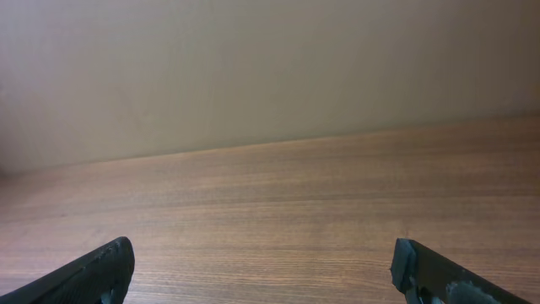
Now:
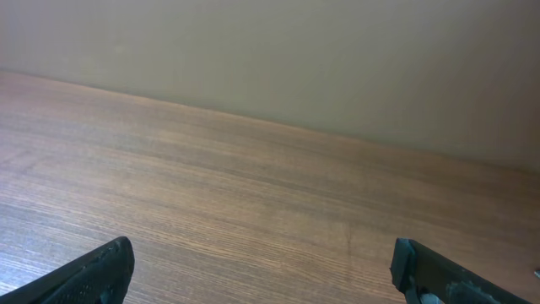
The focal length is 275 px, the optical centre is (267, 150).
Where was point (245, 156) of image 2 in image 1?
[283, 180]
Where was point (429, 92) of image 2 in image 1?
[449, 60]
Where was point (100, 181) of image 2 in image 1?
[160, 240]
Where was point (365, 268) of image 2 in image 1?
hidden
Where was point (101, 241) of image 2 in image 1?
[172, 295]
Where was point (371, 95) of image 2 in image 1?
[389, 83]
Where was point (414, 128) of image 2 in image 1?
[447, 101]
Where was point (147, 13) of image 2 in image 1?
[163, 80]
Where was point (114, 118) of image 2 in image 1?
[160, 180]
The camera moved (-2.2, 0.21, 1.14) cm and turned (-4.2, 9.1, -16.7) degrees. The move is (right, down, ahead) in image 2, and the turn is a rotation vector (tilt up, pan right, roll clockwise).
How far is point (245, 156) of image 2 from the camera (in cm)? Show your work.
Match in image 1: (283, 180)
Lens distortion: small
With the camera's turn undone = (283, 180) rotated by (4.2, -9.1, 16.7) degrees = (233, 157)
Disparity in x = 233 - 245 = -12 px
Pixels from centre = 233 - 267 = -34 px
Depth = (focal length * move right - pixels from centre * move ahead) / disparity = (275 * (-2.2) - (-34) * 1.14) / (-12) = (-605 - (-38.76)) / (-12) = -566.24 / (-12) = 47.2 cm
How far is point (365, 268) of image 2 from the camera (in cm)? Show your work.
Match in image 1: hidden, so can't triangulate
Depth by eye ~ 30.1 cm
